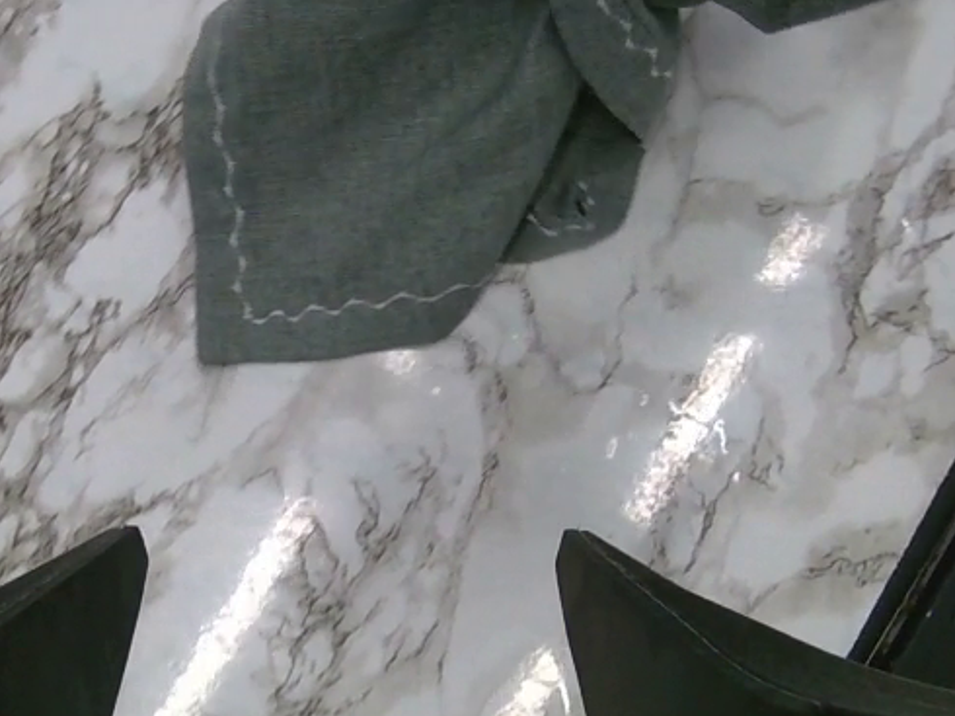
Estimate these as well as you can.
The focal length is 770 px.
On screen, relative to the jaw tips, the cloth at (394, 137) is higher.
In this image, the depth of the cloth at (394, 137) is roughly 31.4cm.
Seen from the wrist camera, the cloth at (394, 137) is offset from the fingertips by 1.4cm right.
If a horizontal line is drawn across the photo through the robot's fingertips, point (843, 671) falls below it.
